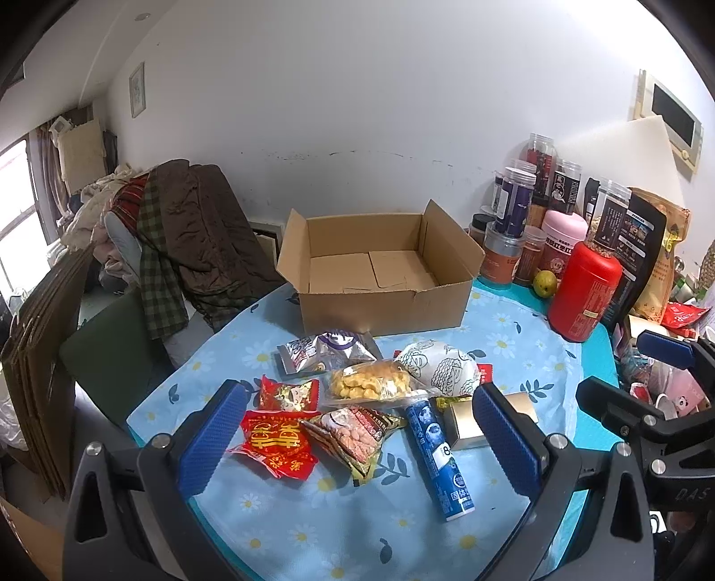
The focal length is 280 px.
The spot at pixel column 430, row 293 is more remote from the camera than the spot at pixel column 193, row 434 by 0.271 m.
Straight-line distance, the spot at pixel column 266, row 275 to the spot at pixel column 161, row 128: 1.209 m.
Of the spot at pixel column 266, row 275 and the spot at pixel column 480, row 243, the one in front from the camera's view is the spot at pixel column 480, row 243.
The spot at pixel column 466, row 152 has a depth from the camera of 0.544 m.
Of the spot at pixel column 161, row 128 and the spot at pixel column 426, row 160, the lower depth value goes to the spot at pixel column 426, row 160.
In the real scene, the spot at pixel column 466, row 152 and the spot at pixel column 426, row 160 are separated by 0.107 m, point to point.
